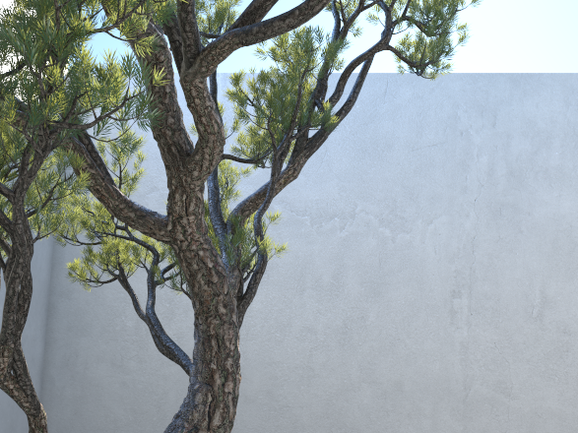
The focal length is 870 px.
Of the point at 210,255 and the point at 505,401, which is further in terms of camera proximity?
the point at 505,401

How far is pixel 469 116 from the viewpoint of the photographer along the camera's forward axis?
5.19 m

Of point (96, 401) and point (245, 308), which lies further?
point (96, 401)

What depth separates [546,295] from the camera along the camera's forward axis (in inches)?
195

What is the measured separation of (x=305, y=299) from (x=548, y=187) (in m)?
1.49

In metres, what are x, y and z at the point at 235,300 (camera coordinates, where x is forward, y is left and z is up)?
(2.29, 0.14, -0.22)

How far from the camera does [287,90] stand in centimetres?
256

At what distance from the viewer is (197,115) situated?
2019mm

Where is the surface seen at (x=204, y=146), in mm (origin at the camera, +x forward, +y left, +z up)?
(2091, 201, 165)

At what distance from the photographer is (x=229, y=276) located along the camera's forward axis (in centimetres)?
237

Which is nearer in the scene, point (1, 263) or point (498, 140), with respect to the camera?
point (1, 263)

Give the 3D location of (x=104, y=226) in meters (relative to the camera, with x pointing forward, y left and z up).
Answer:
(3.16, 0.67, -0.04)

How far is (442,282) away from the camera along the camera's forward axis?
503 cm

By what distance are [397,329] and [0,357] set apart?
11.1ft

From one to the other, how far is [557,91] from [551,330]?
1.35 m

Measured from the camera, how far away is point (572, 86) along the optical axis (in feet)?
16.9

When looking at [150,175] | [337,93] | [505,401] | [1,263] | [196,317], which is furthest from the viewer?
[150,175]

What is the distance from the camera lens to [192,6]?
1.64 meters

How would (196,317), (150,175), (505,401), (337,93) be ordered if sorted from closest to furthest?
(196,317) → (337,93) → (505,401) → (150,175)

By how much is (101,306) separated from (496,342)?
2.34m

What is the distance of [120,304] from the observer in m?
5.26

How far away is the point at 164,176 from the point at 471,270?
1905mm

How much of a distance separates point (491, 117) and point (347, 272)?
1193 mm
